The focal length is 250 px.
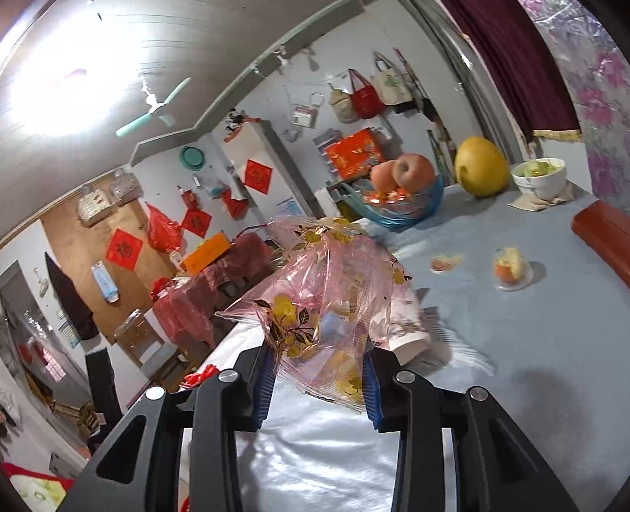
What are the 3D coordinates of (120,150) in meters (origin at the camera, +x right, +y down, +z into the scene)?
(-1.908, -1.061, 1.717)

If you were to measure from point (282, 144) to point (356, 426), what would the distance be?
2.855 metres

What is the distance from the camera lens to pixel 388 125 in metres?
2.049

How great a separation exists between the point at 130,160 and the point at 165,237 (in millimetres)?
1002

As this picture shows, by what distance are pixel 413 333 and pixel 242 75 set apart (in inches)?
104.96

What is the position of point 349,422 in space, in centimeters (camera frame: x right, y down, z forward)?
(3.1, 15.0, 18.6)

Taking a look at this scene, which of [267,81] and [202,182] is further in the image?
[202,182]

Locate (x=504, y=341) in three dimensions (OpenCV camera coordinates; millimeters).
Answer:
(167, 74, 163)

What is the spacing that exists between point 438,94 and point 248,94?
2073 mm

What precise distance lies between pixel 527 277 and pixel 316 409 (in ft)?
0.889

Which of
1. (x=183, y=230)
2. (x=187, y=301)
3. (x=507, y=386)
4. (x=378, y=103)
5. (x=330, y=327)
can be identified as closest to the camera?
(x=330, y=327)

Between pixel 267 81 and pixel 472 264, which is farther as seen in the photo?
pixel 267 81

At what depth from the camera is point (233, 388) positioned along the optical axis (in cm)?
6.7

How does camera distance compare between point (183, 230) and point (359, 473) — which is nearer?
point (359, 473)

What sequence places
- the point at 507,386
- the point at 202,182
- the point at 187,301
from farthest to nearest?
the point at 202,182 → the point at 187,301 → the point at 507,386

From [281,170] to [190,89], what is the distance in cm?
128.8

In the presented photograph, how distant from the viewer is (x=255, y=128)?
230.3 centimetres

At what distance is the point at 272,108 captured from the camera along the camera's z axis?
95.56 inches

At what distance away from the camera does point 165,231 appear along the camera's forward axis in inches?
88.31

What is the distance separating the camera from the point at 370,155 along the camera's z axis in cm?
195.9

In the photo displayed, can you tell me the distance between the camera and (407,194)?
464 millimetres

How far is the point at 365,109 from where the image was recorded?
1961mm

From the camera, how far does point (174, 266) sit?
2304 millimetres
